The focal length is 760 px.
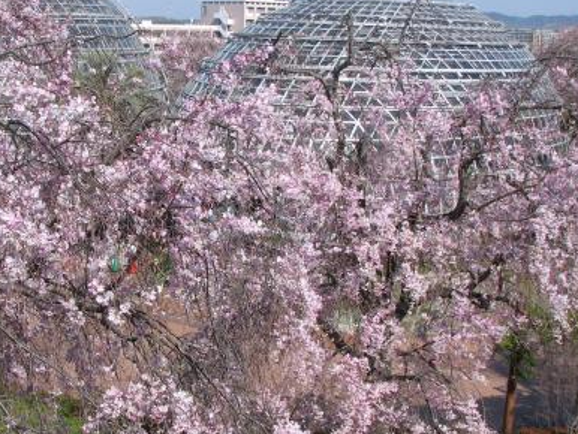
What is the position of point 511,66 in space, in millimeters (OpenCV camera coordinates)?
(6044, -4097, 21664)

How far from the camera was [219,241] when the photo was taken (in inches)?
207

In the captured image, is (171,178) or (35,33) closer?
(171,178)

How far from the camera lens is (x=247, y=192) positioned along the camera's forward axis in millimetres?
5940

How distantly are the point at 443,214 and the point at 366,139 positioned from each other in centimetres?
114

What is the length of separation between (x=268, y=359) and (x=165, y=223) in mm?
2113

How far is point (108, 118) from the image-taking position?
246 inches

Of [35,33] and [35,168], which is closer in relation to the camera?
[35,168]

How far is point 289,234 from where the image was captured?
6749 mm

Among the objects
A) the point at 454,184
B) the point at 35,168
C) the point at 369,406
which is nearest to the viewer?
the point at 35,168

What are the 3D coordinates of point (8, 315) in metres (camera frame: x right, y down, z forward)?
(-1.71, 0.60, 4.54)

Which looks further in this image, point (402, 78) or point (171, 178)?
point (402, 78)

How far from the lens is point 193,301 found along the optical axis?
5206mm

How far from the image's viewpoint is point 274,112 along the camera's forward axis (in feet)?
25.6

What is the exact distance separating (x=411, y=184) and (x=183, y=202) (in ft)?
12.1

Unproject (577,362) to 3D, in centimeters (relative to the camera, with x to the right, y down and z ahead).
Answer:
(361, 184, 986)

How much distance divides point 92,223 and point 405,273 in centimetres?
393

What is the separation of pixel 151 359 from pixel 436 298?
4475mm

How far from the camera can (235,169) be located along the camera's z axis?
585 cm

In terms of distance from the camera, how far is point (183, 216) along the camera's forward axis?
519cm

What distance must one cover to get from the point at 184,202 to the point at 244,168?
19.9 inches

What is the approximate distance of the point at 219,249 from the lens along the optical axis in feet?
17.4

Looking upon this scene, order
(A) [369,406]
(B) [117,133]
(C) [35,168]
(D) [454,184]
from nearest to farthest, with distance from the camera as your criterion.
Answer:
(C) [35,168]
(B) [117,133]
(A) [369,406]
(D) [454,184]
